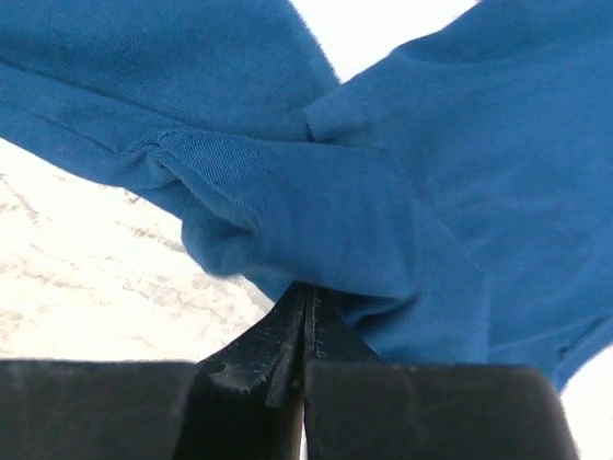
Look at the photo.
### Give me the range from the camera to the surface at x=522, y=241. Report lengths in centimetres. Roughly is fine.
19 cm

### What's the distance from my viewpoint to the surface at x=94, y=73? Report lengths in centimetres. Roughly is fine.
13 cm

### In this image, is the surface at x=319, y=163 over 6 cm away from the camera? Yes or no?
yes

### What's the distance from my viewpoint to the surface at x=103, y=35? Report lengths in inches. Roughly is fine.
5 in

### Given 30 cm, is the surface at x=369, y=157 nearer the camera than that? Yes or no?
yes

